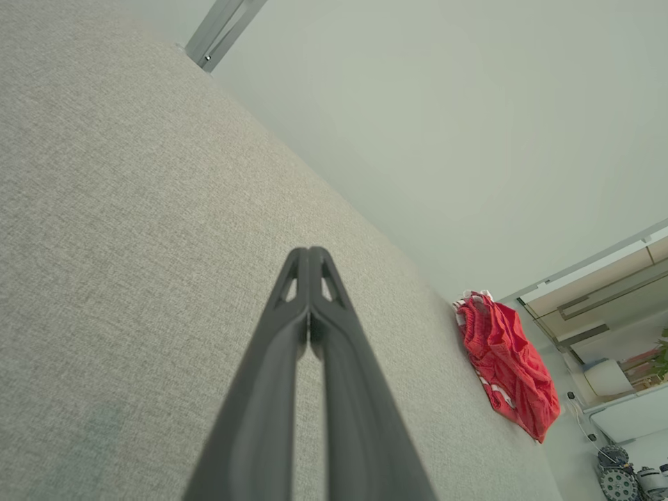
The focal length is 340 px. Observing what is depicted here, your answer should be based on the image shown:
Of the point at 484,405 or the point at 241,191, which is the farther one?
the point at 484,405

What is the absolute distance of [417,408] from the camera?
314mm

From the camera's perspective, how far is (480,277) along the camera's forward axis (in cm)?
95.1

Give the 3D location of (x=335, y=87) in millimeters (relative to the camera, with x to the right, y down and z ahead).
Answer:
(4, -322, 655)

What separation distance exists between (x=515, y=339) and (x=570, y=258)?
0.562m

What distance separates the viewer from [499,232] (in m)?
0.859

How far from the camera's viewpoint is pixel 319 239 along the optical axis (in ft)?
1.115

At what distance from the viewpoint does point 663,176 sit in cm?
76.0

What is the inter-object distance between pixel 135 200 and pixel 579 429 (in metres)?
3.459

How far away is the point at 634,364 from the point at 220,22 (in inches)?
197.39

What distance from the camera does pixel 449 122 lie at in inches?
27.68

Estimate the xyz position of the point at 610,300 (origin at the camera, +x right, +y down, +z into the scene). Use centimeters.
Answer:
(259.8, 47.3, 338.1)

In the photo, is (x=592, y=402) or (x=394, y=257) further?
(x=592, y=402)

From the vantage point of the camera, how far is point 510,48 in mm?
620

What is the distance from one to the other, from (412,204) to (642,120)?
18.32 inches

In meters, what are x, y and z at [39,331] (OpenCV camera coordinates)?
(-0.126, 0.035, 0.129)

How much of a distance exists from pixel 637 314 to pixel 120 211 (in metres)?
4.553

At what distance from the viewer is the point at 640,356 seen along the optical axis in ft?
12.602

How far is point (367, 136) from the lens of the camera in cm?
71.4

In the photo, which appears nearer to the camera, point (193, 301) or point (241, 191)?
point (193, 301)

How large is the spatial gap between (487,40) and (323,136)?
33.9cm

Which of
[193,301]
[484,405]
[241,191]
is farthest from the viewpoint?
[484,405]

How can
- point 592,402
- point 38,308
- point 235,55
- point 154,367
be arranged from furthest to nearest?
point 592,402 > point 235,55 > point 154,367 > point 38,308
